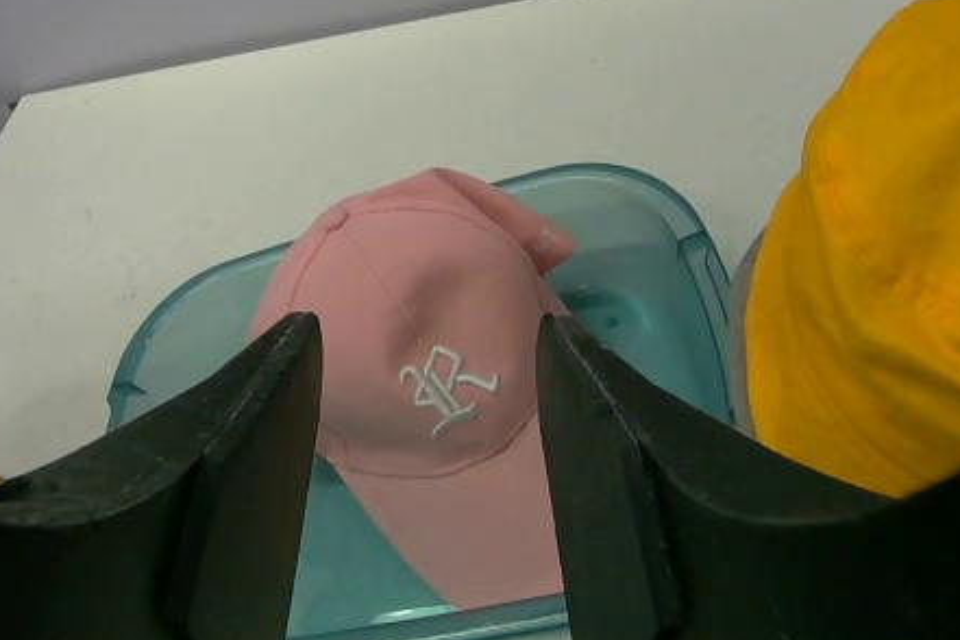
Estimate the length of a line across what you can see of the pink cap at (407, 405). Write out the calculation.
Real size ≈ 20.7 cm
Endpoints: (402, 558), (415, 175)
Size in the image = √((415 - 402)² + (558 - 175)²) = 383 px
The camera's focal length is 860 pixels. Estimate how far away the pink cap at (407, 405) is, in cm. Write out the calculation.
Depth = focal length × real size / size in the image = 860 × 20.7 / 383 = 46.5 cm
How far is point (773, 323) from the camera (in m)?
0.337
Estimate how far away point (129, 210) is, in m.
0.768
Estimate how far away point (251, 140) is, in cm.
76.2
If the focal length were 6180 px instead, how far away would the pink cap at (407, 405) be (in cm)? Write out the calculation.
Depth = focal length × real size / size in the image = 6180 × 20.7 / 383 = 334.0 cm
